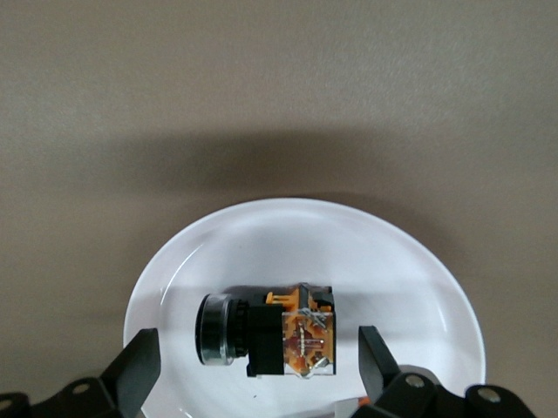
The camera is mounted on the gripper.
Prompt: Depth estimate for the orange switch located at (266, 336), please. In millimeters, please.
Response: 158 mm

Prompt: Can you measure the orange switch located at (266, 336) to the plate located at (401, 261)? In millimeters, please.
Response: 74 mm

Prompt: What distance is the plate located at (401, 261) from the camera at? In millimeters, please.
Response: 165 mm

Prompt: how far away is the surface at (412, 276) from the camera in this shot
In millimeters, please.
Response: 167 mm

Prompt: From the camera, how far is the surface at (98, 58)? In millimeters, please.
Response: 165 mm

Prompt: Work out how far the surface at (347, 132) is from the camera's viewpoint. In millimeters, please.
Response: 159 mm

